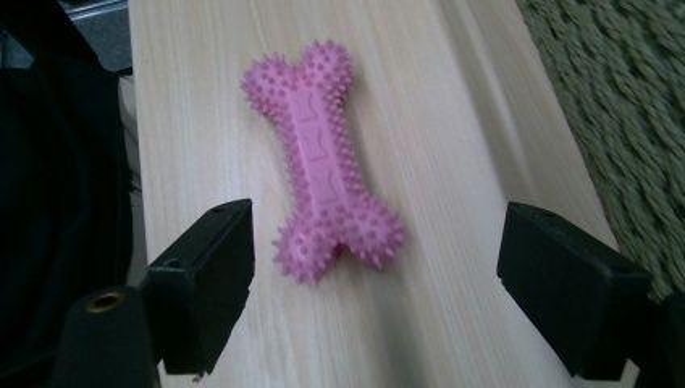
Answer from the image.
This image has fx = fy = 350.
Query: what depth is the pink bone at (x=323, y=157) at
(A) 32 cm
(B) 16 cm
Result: (B) 16 cm
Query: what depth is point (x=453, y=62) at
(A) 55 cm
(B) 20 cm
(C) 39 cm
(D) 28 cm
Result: (B) 20 cm
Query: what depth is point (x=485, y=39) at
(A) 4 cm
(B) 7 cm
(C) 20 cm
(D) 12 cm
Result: (C) 20 cm
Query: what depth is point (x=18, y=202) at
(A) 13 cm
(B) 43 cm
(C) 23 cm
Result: (C) 23 cm
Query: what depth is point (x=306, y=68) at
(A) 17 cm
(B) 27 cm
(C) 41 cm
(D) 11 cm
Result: (A) 17 cm
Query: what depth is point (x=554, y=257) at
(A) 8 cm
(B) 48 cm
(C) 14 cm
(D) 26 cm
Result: (A) 8 cm
